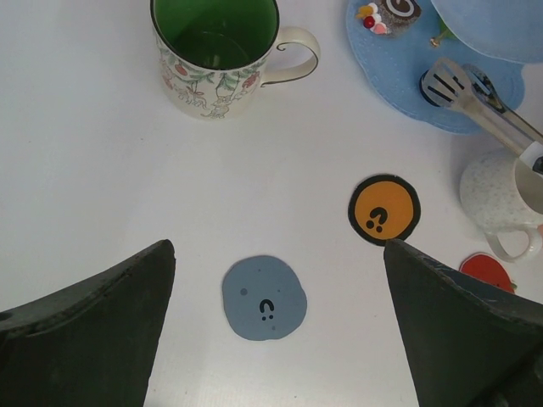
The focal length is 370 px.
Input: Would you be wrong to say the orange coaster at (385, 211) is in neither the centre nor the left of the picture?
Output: No
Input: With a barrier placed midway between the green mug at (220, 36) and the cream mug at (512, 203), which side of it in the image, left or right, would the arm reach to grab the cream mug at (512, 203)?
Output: Right
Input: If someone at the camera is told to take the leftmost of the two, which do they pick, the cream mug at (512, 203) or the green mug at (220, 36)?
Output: The green mug
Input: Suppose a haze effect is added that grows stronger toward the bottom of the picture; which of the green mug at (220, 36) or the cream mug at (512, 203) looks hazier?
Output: The cream mug
